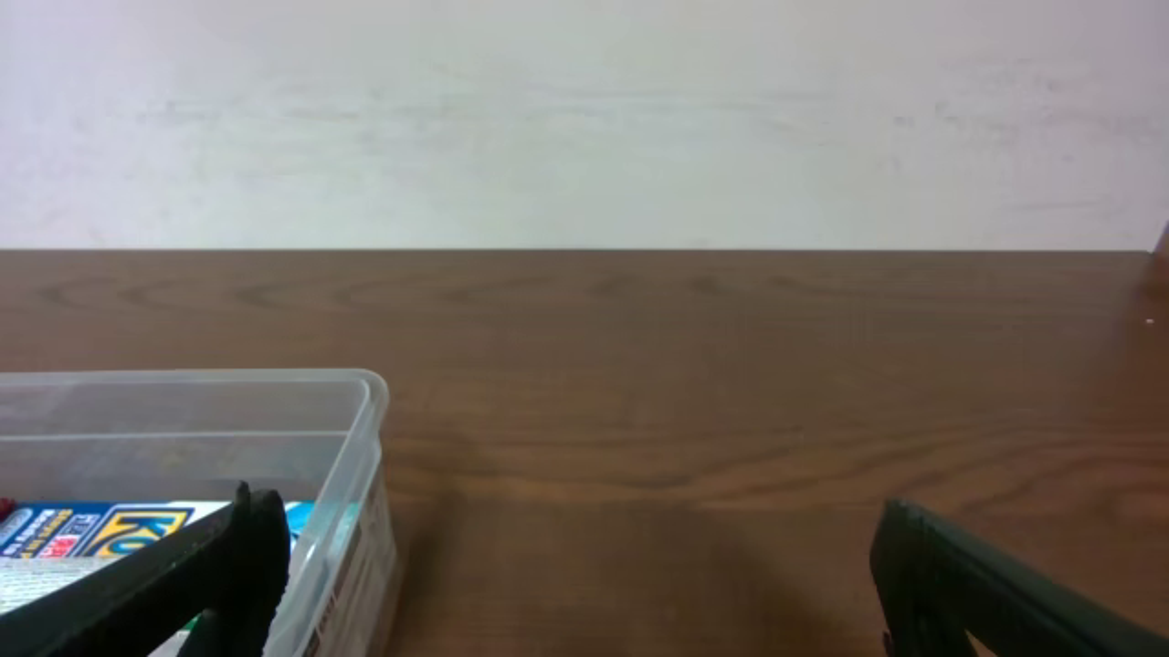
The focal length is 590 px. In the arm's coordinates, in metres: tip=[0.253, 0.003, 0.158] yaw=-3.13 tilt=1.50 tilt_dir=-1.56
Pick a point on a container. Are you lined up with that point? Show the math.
Container: at (115, 437)
Spot straight below the gripper: below the picture
Offset right in the picture ≈ -0.224 m
Offset up in the picture ≈ 0.149 m
Picture right, in the arm's axes = (cos(yaw), sin(yaw)) = (cos(-3.13), sin(-3.13)) = (-1.000, -0.012)
Picture up, in the arm's axes = (-sin(yaw), cos(yaw)) = (0.012, -1.000)
Move = offset right × picture right + offset up × picture up = -0.224 × (-1.000, -0.012) + 0.149 × (0.012, -1.000) = (0.226, -0.146) m
Target = tip + move = (0.253, 0.003) + (0.226, -0.146) = (0.479, -0.143) m
Length of the move = √(0.226² + (-0.146)²) = 0.269 m
Lined up (within 0.02 m)? 0.269 ≥ 0.02, so no
